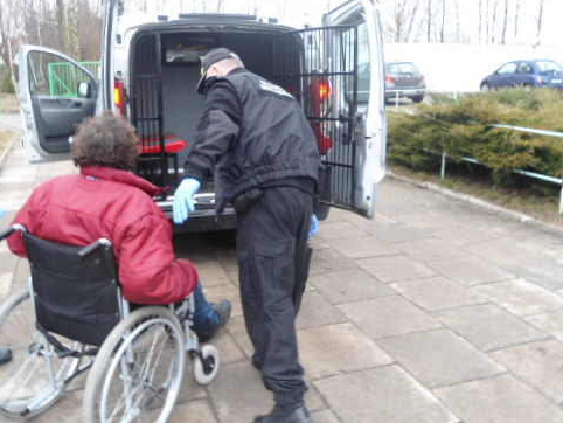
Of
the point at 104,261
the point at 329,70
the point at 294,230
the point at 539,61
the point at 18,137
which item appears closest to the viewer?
the point at 104,261

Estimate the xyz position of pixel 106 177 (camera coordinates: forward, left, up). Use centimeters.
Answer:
(249, 74, 15)

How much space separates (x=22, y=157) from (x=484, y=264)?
28.5 feet

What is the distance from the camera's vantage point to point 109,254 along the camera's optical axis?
2.31 meters

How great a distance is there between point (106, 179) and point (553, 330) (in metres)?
2.87

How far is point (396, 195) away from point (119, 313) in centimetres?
556

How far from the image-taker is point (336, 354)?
3454 mm

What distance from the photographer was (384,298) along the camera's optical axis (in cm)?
426

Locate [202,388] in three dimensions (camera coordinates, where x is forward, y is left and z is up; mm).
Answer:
(3069, 409, -918)

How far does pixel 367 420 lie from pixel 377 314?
123cm

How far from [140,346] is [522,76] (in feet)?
64.3

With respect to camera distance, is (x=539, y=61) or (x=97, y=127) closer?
(x=97, y=127)

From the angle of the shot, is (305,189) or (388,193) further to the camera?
(388,193)

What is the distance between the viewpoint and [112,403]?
2.88 metres

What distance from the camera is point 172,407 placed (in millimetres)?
2682

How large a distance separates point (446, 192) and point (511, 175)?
2.92 ft

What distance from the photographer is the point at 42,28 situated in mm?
27910

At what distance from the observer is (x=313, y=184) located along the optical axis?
9.24 ft

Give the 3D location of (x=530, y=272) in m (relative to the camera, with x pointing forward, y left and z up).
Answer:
(4.75, -1.97, -0.48)

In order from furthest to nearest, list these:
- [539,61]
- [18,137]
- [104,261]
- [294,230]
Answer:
[539,61] → [18,137] → [294,230] → [104,261]

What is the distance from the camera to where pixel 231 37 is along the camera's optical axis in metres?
5.79

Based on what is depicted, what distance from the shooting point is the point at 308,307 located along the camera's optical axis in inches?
161

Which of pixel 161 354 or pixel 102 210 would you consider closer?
pixel 102 210
